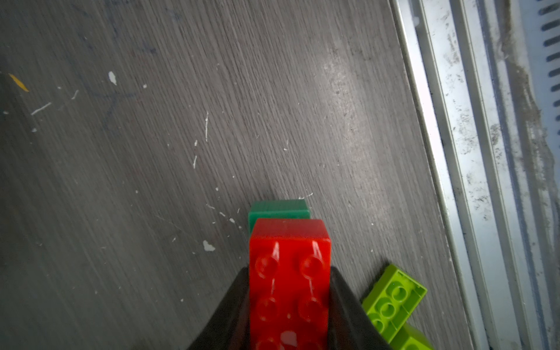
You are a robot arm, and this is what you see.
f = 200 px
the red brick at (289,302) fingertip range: 1.0 in
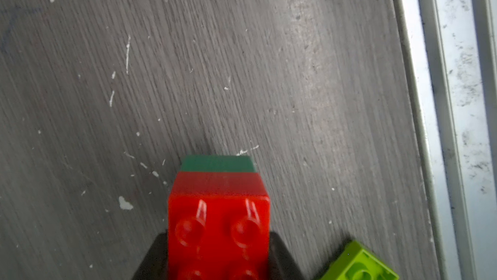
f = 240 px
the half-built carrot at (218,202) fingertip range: 1.4 in
